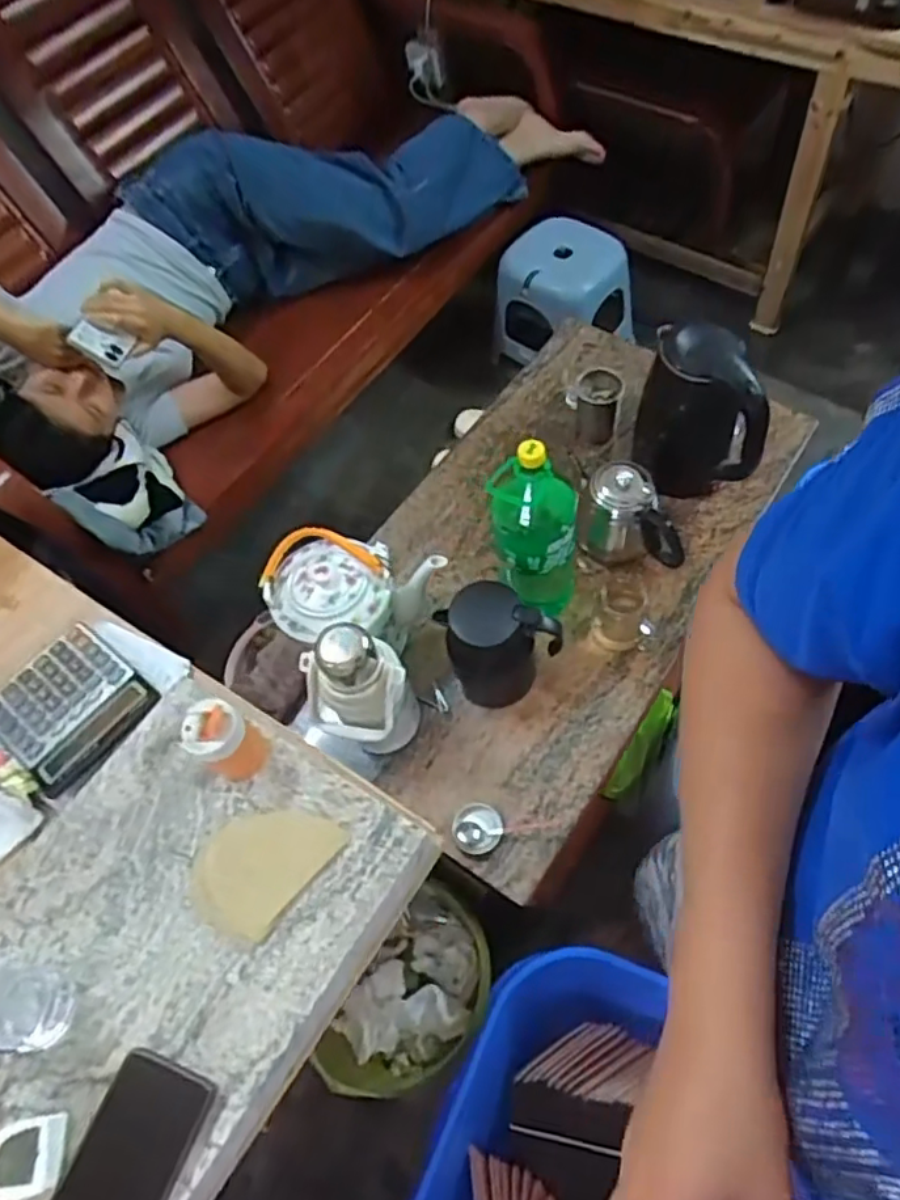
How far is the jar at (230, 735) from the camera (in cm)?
65.0
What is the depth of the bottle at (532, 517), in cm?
93.5
